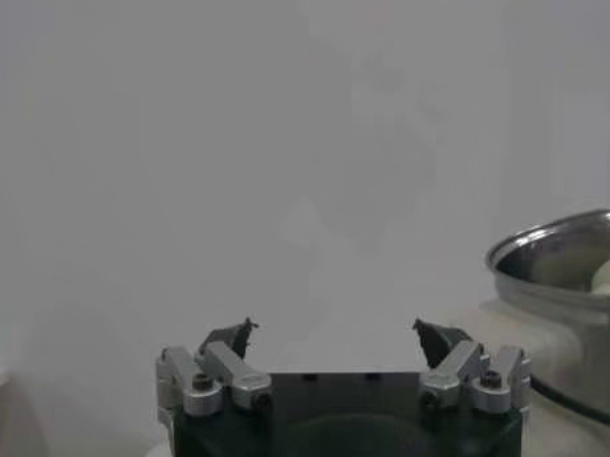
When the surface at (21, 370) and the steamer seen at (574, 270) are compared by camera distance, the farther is the surface at (21, 370).
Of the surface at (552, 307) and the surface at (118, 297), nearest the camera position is the surface at (552, 307).
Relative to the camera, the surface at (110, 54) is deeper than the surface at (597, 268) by 0.197 m.
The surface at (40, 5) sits 0.575 m from the camera.
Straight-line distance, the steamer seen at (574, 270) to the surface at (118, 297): 0.571 m.
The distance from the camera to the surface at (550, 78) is 0.631 m.
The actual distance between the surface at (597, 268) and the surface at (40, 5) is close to 0.723 m.
